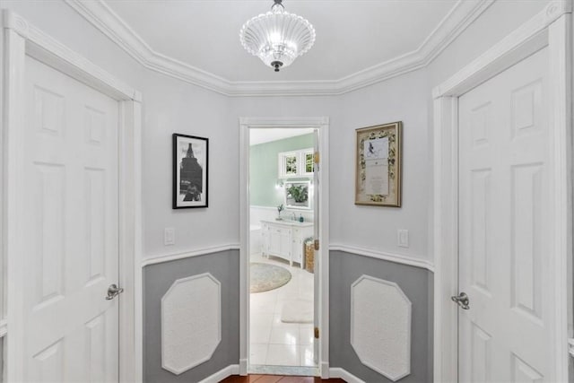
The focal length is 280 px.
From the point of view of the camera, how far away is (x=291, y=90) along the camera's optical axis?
2273mm

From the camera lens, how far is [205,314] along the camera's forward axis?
2184 millimetres

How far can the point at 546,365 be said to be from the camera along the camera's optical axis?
3.39ft

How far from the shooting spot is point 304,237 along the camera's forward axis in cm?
523

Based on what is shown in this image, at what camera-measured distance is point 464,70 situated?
1.39 metres

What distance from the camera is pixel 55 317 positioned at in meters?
1.28

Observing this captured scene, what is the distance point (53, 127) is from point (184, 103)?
91cm

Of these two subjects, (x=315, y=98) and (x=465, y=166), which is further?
(x=315, y=98)

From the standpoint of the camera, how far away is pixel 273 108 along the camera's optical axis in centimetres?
232

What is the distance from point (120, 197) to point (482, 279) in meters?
2.05

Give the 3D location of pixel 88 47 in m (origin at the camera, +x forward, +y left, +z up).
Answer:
(1.35, 0.96, 0.70)

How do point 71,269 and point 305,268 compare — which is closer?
point 71,269

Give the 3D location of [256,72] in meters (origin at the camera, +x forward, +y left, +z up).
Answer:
(2.10, 0.23, 0.90)

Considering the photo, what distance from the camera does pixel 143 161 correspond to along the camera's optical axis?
1.80 meters

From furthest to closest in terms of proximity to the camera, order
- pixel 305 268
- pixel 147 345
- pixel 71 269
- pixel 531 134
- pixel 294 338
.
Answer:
1. pixel 305 268
2. pixel 294 338
3. pixel 147 345
4. pixel 71 269
5. pixel 531 134

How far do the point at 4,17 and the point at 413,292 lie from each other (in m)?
2.39

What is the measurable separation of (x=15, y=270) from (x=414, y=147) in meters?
2.08

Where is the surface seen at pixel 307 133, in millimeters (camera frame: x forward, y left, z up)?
(5492, -397, 1147)

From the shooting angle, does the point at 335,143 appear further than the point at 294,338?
No

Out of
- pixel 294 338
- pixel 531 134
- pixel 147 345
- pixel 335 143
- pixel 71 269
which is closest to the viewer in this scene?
pixel 531 134

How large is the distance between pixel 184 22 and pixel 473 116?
63.3 inches

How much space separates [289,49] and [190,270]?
1669mm

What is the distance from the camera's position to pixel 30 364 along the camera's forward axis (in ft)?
3.82
